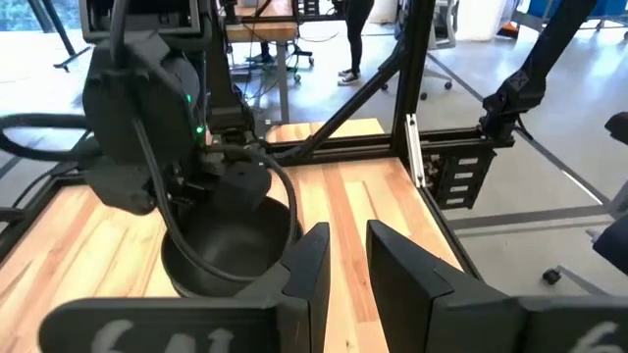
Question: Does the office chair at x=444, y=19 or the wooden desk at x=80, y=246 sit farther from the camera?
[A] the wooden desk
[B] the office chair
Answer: [B]

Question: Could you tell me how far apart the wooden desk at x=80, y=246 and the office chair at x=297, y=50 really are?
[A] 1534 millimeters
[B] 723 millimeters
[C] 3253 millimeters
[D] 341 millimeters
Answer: [C]

